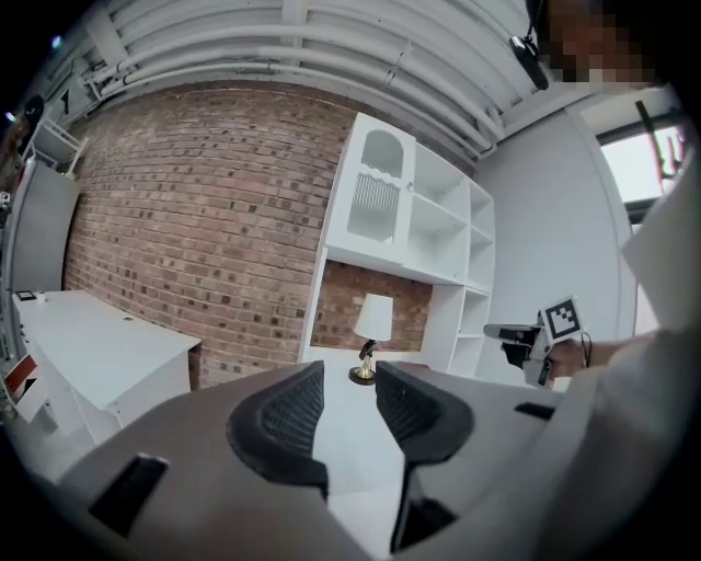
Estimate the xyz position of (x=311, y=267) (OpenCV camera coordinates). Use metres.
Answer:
(-0.197, -0.059, 0.828)

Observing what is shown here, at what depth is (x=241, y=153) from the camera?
2.300 ft

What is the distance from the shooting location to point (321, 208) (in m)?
0.839

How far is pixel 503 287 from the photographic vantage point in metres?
0.973

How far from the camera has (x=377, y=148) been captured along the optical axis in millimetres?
579

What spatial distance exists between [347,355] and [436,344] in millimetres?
497

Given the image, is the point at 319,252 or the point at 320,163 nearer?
the point at 319,252

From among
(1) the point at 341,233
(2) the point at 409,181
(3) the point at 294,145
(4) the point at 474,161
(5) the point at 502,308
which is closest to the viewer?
(1) the point at 341,233

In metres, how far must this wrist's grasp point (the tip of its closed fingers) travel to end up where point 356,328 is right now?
0.578

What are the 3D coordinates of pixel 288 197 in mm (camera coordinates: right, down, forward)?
(-322, -428, 788)

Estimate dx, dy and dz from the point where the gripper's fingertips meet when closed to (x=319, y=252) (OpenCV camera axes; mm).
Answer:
(-133, -162, 548)

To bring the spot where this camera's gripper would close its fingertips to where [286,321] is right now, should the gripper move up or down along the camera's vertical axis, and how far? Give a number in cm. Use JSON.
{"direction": "down", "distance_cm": 15.9}

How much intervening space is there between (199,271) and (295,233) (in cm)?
52.6

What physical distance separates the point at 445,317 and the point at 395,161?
2.648 ft

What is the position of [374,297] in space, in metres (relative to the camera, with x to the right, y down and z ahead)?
(0.095, 0.073, 0.661)

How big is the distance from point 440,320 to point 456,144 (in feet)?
5.645

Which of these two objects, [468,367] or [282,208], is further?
[468,367]

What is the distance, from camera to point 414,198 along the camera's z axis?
666 millimetres

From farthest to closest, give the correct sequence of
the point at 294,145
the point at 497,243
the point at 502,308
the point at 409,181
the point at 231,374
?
the point at 497,243 → the point at 502,308 → the point at 294,145 → the point at 231,374 → the point at 409,181

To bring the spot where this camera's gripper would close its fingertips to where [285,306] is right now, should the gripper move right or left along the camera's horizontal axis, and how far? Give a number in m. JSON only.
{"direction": "left", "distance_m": 0.332}

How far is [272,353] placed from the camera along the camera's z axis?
0.766m

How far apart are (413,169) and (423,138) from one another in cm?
90.9

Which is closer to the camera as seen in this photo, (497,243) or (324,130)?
(324,130)

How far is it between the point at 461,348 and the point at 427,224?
822 mm

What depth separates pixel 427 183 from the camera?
919mm

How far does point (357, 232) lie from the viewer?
0.551m

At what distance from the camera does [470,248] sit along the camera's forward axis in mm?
979
